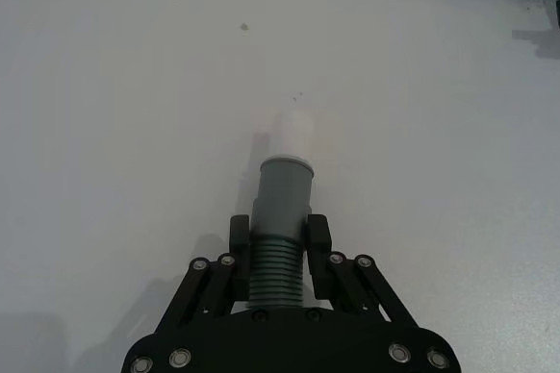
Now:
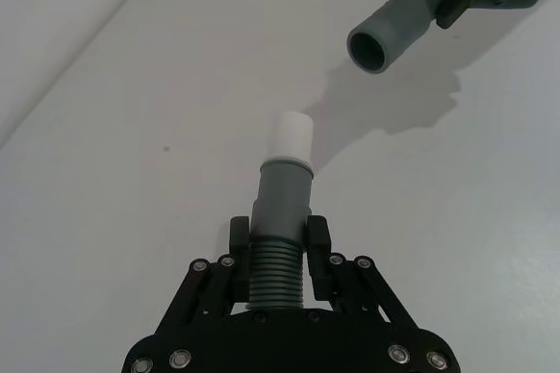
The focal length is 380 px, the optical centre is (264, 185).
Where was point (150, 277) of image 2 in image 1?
[191, 173]
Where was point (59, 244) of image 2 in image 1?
[90, 94]
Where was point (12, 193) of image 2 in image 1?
[51, 15]
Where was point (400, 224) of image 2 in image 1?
[533, 227]
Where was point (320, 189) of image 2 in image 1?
[438, 146]
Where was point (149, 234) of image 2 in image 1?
[204, 121]
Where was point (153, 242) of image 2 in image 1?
[206, 133]
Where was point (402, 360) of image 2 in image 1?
on the gripper
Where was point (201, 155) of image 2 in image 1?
[296, 50]
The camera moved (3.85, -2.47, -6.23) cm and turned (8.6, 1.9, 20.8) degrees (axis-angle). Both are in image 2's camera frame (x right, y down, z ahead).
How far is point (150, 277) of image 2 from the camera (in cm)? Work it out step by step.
Same point in image 1: (191, 173)
Lens distortion: small
Without the rotation = (191, 173) rotated by (-8.6, -1.9, -20.8) degrees = (188, 259)
Shift in x = 188 - 150 = 38 px
Pixels from centre = 188 - 264 = -76 px
Depth = (focal length * move right - pixels from centre * move ahead) / shift = (380 * 3.85 - (-76) * (-6.23)) / 38 = (1463 - 473.48) / 38 = 989.52 / 38 = 26.0 cm
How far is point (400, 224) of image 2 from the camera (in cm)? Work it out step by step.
Same point in image 1: (533, 227)
Lens distortion: small
Without the rotation = (533, 227) rotated by (-8.6, -1.9, -20.8) degrees = (524, 187)
Shift in x = 524 - 400 = 124 px
Pixels from centre = 524 - 264 = 260 px
Depth = (focal length * move right - pixels from centre * move ahead) / shift = (380 * 3.85 - 260 * (-6.23)) / 124 = (1463 - (-1619.8)) / 124 = 3082.8 / 124 = 24.9 cm
